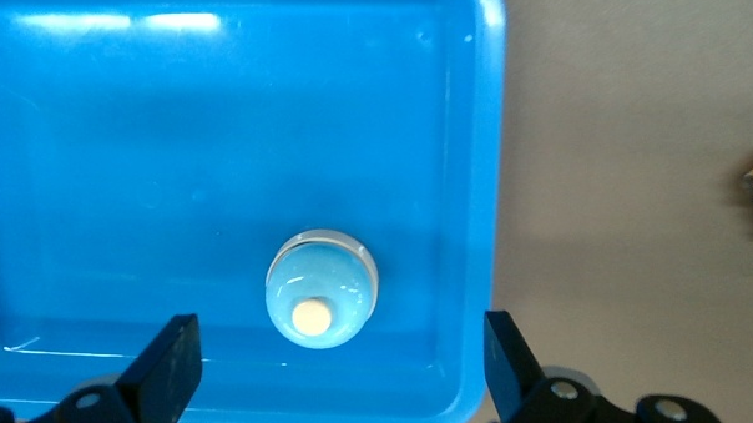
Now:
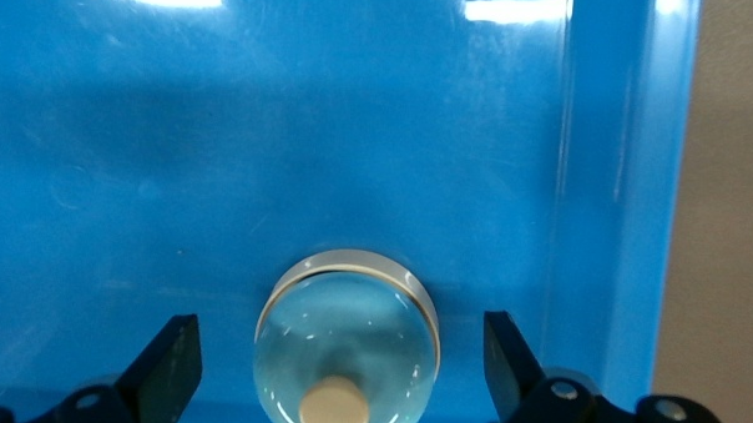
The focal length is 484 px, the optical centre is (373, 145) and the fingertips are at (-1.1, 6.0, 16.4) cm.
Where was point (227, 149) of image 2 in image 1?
[248, 147]
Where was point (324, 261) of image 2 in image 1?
[309, 236]
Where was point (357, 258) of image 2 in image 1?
[329, 234]
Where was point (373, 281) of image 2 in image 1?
[337, 248]
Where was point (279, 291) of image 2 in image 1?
[282, 254]
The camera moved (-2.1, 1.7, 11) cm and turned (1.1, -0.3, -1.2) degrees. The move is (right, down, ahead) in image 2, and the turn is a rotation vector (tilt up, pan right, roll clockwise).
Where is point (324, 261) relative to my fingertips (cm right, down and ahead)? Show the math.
In image 1: (309, 236)
Lens distortion: small
With the camera's turn undone = (309, 236) rotated by (-1.1, 0.3, 1.2) degrees = (309, 244)
Shift in y = 244 − 261 = -17 px
Pixels from centre = 244 − 145 = 99 px
Depth = (focal length × move down − pixels from centre × move ahead) / shift = (484 × 1.7 − 99 × 11) / (-17) = (822.8 − 1089) / (-17) = -266.2 / (-17) = 15.7 cm
Right of the camera = (x − centre x) × depth / focal length = (324 − 373) × 15.7 / 484 = -1.6 cm
Down from the camera = (y − centre y) × depth / focal length = (261 − 145) × 15.7 / 484 = 3.8 cm
Offset = (right, down, depth) − fingertips = (-1.6, 3.8, 15.7) − (-1.1, 6.0, 16.4) = (-0.5, -2.2, -0.7) cm
Is that point where the fingertips would close? no
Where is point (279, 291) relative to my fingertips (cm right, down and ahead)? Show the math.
In image 1: (282, 254)
Lens distortion: small
With the camera's turn undone = (282, 254) rotated by (-1.1, 0.3, 1.2) degrees = (282, 262)
Shift in y = 262 − 291 = -29 px
Pixels from centre = 262 − 145 = 117 px
Depth = (focal length × move down − pixels from centre × move ahead) / shift = (484 × 1.7 − 117 × 11) / (-29) = (822.8 − 1287) / (-29) = -464.2 / (-29) = 16.0 cm
Right of the camera = (x − centre x) × depth / focal length = (279 − 373) × 16.0 / 484 = -3.1 cm
Down from the camera = (y − centre y) × depth / focal length = (291 − 145) × 16.0 / 484 = 4.8 cm
Offset = (right, down, depth) − fingertips = (-3.1, 4.8, 16.0) − (-1.1, 6.0, 16.4) = (-2.0, -1.2, -0.4) cm
Is that point where the fingertips would close? maybe
